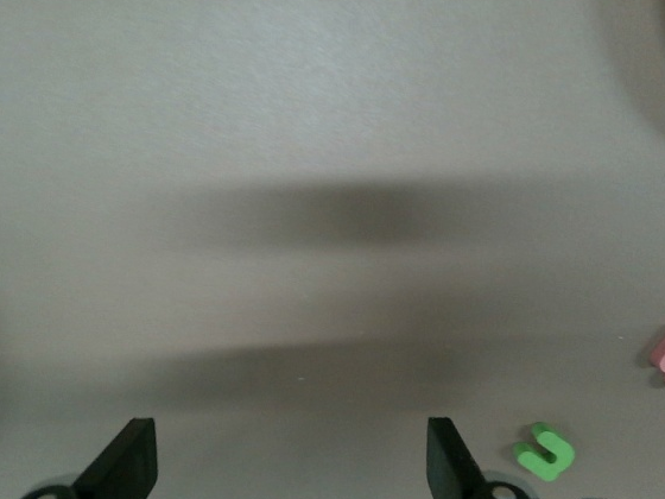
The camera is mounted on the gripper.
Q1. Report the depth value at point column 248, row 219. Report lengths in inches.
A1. Roughly 8.3 in

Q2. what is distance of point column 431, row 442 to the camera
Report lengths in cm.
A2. Roughly 14.4 cm

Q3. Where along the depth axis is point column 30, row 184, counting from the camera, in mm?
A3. Roughly 206 mm

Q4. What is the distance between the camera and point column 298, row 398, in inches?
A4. Roughly 9.1 in

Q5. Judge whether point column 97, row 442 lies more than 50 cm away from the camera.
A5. No

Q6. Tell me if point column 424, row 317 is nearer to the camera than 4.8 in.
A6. No

